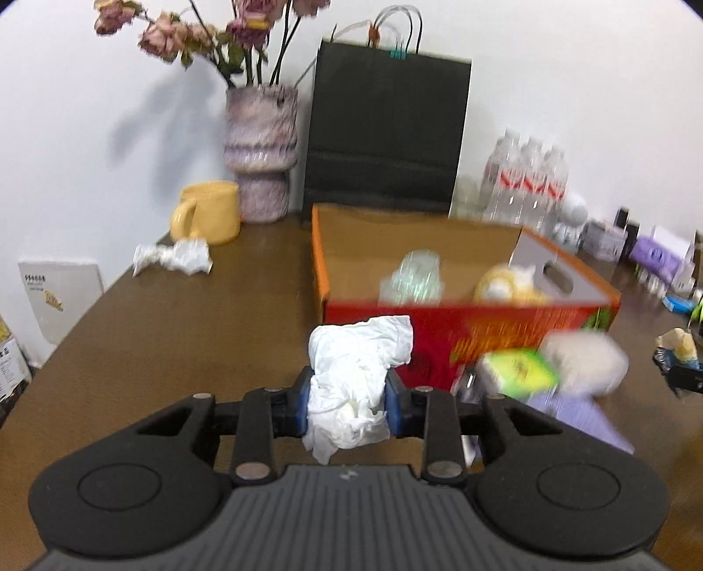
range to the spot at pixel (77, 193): 0.589m.
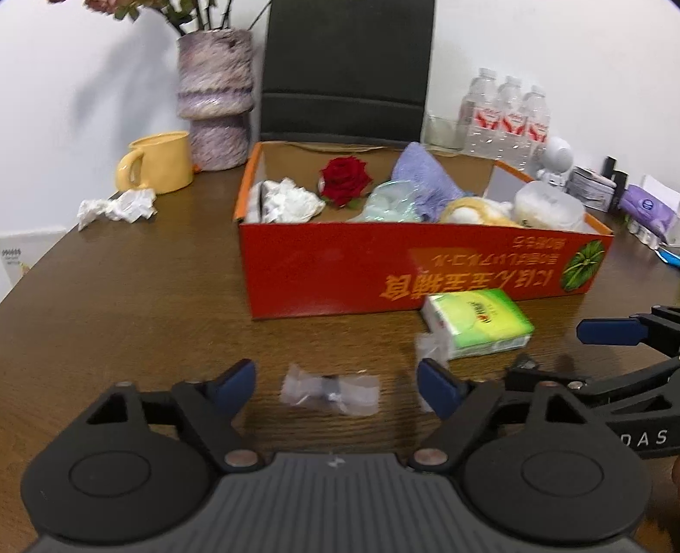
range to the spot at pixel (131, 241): 0.288m.
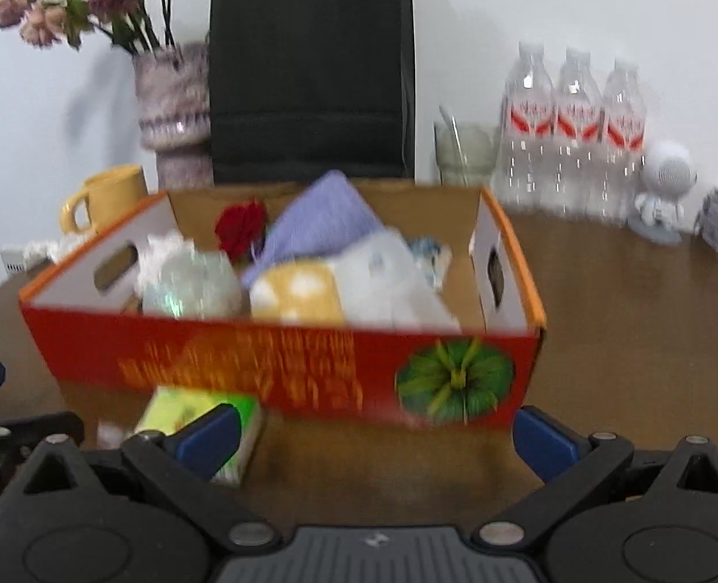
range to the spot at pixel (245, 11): 0.431m.
